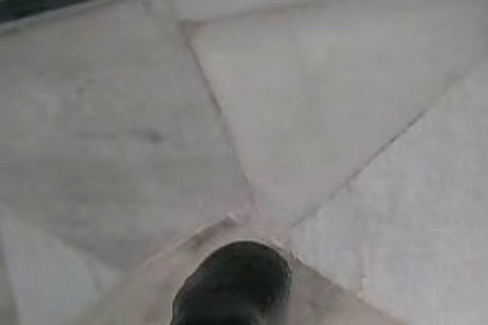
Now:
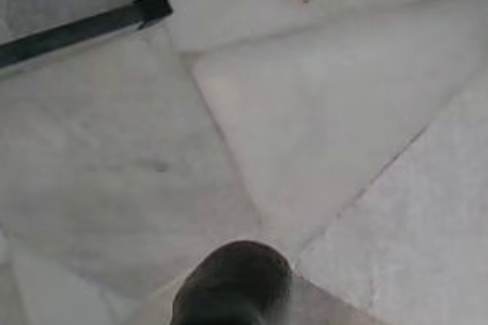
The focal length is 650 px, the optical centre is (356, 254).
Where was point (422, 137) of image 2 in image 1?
[420, 121]
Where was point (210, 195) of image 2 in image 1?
[204, 168]
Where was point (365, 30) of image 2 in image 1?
[369, 9]
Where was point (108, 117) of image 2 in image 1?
[103, 83]
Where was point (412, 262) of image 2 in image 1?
[403, 246]
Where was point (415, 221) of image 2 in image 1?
[409, 206]
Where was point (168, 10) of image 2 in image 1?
out of view
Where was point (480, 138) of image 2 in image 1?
[479, 126]
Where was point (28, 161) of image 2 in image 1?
[19, 124]
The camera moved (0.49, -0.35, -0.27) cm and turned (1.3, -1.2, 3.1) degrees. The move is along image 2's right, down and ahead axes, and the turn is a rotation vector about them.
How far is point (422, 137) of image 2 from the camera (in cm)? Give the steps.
Match in image 1: (420, 121)
Lens distortion: small
With the camera's turn undone = (420, 121) rotated by (-1.3, 1.2, -3.1) degrees = (427, 132)
Parallax in x = 427 - 422 = 5 px, too small to triangulate
Estimated depth ~ 61.1 cm
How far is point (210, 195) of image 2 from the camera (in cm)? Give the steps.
Match in image 1: (204, 168)
Lens distortion: small
With the camera's turn undone = (204, 168) rotated by (-1.3, 1.2, -3.1) degrees = (215, 191)
Parallax in x = 215 - 210 = 5 px, too small to triangulate
Estimated depth ~ 66.9 cm
